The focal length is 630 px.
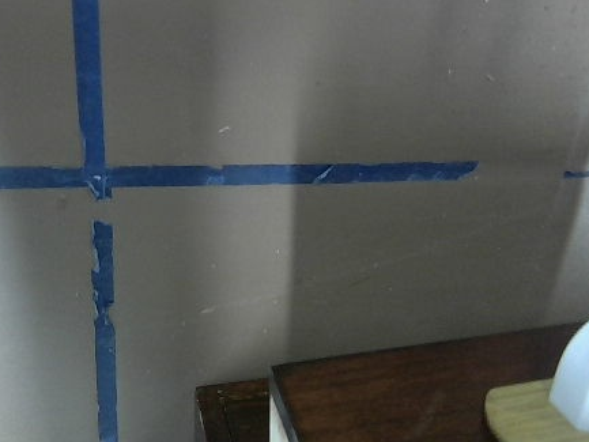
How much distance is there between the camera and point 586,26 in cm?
30.9

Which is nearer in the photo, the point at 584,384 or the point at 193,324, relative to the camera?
the point at 584,384

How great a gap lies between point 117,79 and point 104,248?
0.078 meters

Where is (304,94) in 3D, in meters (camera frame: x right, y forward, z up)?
(0.004, 0.283, 0.056)

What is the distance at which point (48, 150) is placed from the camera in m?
0.261

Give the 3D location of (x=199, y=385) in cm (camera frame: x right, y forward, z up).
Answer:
(-5.1, 33.5, -8.9)

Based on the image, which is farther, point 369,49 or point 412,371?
point 369,49

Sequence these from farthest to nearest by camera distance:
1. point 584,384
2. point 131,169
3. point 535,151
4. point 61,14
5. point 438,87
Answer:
point 535,151 → point 438,87 → point 131,169 → point 61,14 → point 584,384

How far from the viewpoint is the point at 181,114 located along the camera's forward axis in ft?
0.890

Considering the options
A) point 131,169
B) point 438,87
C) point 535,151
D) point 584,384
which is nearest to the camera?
point 584,384

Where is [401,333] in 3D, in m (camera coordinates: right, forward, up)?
(0.060, 0.359, -0.064)

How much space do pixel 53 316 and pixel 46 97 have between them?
4.17 inches

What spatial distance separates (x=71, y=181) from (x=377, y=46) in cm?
14.6

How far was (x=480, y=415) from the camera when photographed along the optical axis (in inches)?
9.10

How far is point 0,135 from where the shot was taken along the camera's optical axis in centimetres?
25.3

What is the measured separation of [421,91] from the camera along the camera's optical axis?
0.299 metres

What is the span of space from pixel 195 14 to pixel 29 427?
0.735 ft

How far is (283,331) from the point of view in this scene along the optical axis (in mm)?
335

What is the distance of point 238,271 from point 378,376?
0.094m

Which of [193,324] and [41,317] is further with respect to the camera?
[193,324]

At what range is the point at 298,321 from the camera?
33.5cm

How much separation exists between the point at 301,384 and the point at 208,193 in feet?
0.324

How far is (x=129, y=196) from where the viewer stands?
28.0 cm
